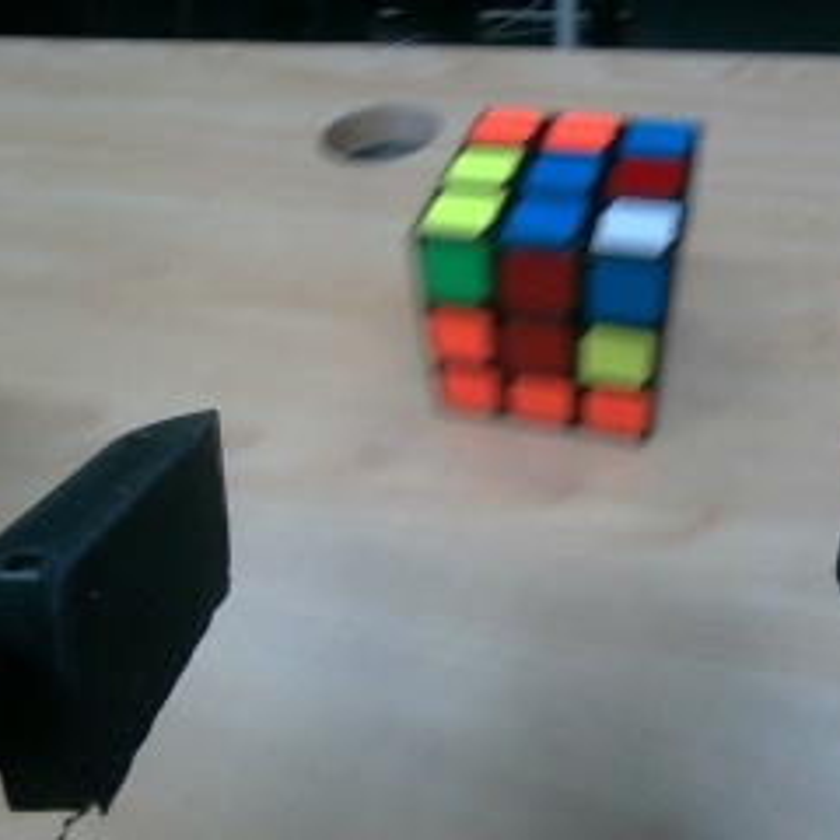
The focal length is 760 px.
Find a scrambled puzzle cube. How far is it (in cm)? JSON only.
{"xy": [554, 215], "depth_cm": 16.6}
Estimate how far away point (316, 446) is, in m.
0.198
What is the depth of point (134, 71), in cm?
38.6
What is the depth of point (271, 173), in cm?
29.9
